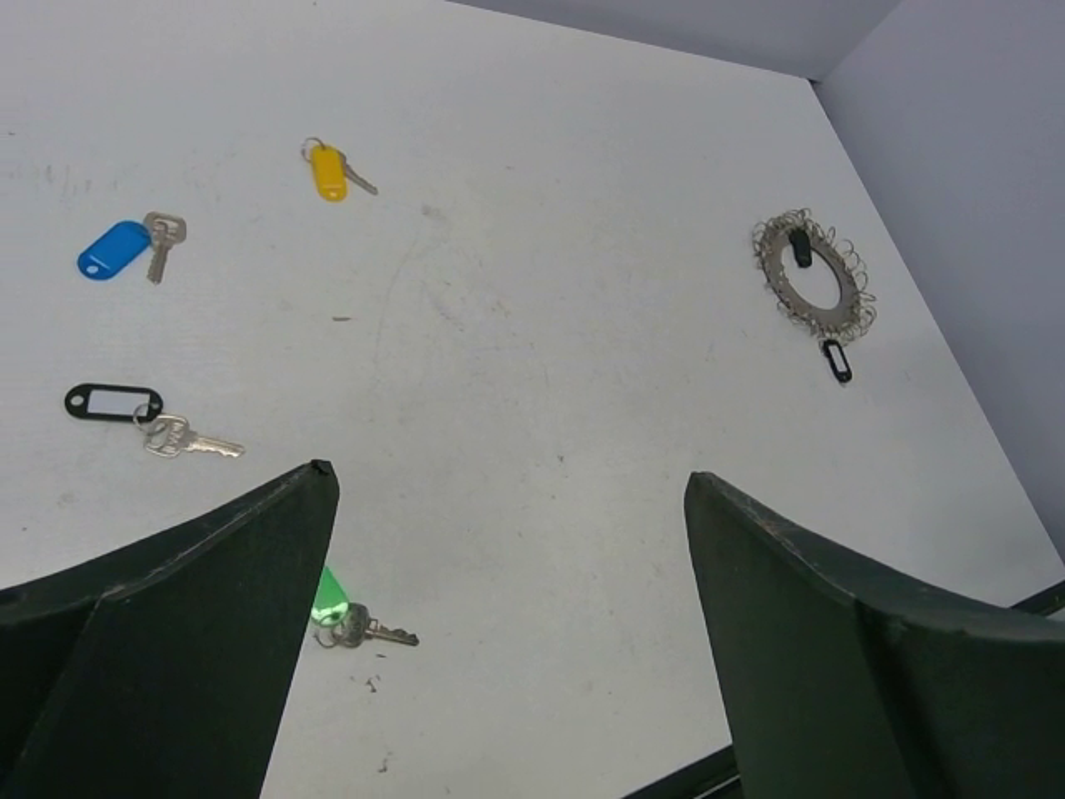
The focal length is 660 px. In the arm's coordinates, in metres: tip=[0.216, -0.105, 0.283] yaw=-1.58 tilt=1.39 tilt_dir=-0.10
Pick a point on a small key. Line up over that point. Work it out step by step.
Small key: at (168, 228)
Spot straight below the gripper: (319, 637)
Offset right in the image: about -0.135 m
Offset up in the image: about 0.245 m
Image right, in the arm's axes = (cos(yaw), sin(yaw)) = (cos(-1.58), sin(-1.58)) = (-0.009, -1.000)
Image up, in the arm's axes = (-sin(yaw), cos(yaw)) = (1.000, -0.009)
Move = offset right * image right + offset up * image up = -0.135 * (-0.009, -1.000) + 0.245 * (1.000, -0.009) = (0.246, 0.133) m
New position = tip + move = (0.216, -0.105) + (0.246, 0.133) = (0.462, 0.028) m
Distance to move = sqrt(0.246^2 + 0.133^2) = 0.280 m
Already lined up (within 0.02 m)? 0.280 >= 0.02, so no
